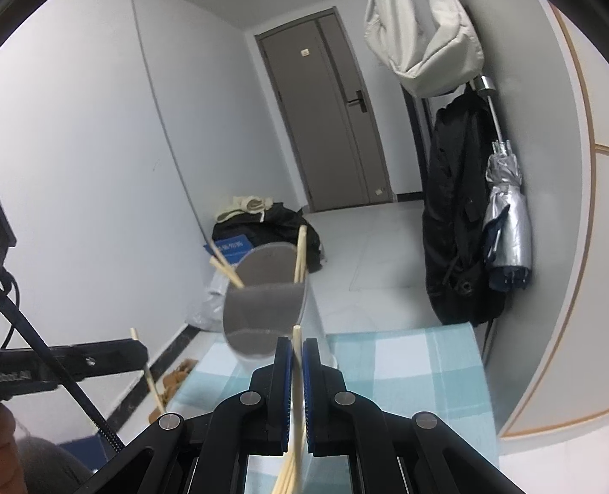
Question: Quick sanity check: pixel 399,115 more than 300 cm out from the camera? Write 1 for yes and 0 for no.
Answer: 0

